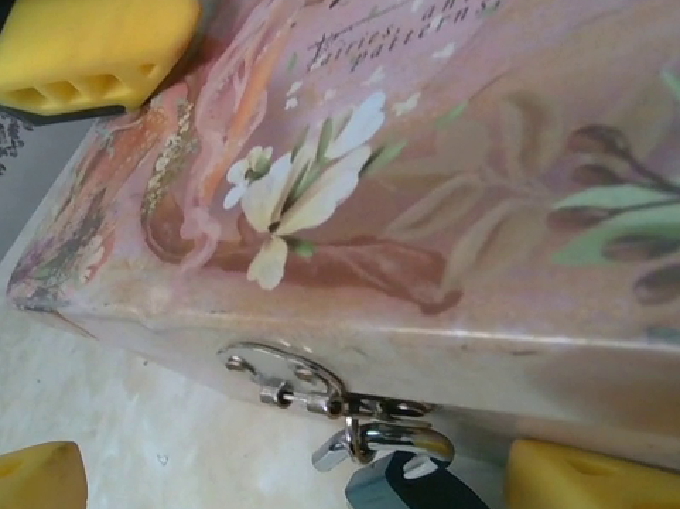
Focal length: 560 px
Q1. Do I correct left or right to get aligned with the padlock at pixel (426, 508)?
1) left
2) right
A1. 2

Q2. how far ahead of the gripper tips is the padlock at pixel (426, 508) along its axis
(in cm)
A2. 0.6 cm

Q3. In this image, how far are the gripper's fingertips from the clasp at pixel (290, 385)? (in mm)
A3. 19 mm

